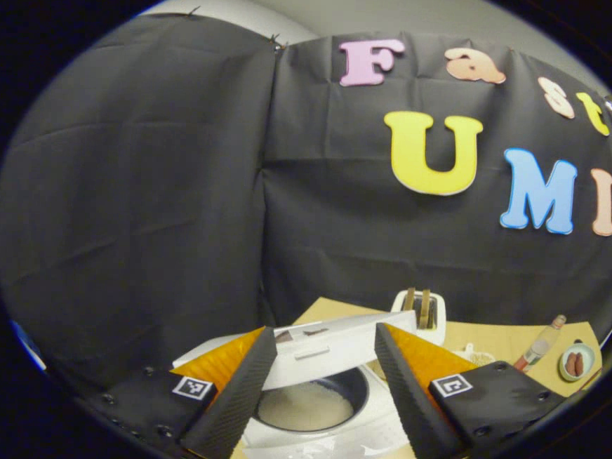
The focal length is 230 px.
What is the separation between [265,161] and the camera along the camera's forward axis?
948 millimetres

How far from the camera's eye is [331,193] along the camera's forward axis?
0.845m

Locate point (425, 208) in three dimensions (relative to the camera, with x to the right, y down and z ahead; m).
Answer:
(0.415, -0.084, 0.697)

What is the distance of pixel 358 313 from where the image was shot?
2.506 ft

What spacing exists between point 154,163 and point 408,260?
3.266 feet

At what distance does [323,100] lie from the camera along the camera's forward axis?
77.6 centimetres

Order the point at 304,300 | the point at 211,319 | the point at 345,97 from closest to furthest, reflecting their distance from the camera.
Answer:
the point at 345,97 → the point at 211,319 → the point at 304,300

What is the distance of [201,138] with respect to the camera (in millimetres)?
714

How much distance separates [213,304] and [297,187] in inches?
26.14

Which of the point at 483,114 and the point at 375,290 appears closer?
the point at 483,114

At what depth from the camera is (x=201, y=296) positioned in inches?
31.43

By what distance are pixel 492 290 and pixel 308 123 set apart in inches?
42.09

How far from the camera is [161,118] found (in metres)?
0.574

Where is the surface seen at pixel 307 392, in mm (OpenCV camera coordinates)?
(-4, 384, 349)

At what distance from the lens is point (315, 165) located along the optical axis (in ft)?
2.786

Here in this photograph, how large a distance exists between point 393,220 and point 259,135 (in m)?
0.691

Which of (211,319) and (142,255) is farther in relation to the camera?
(211,319)
